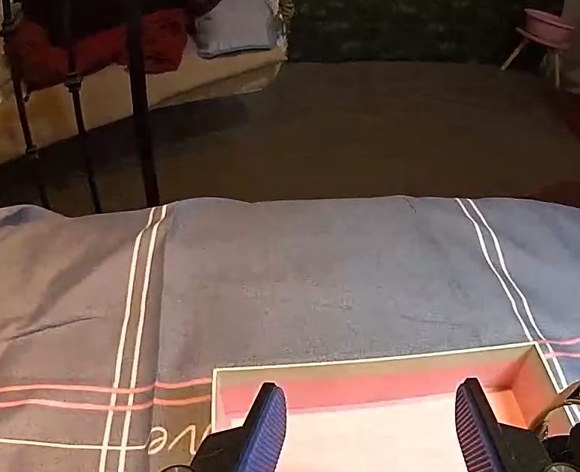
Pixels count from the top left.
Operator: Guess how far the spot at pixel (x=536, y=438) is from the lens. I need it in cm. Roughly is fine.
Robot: 8 cm
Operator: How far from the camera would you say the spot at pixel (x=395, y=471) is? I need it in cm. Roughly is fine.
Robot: 24 cm
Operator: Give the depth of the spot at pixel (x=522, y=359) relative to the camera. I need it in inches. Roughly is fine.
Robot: 10 in
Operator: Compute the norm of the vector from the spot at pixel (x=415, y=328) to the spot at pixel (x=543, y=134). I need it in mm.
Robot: 1887 mm
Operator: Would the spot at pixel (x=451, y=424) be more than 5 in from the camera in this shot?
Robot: yes
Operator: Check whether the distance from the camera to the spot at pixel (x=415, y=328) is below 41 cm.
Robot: yes
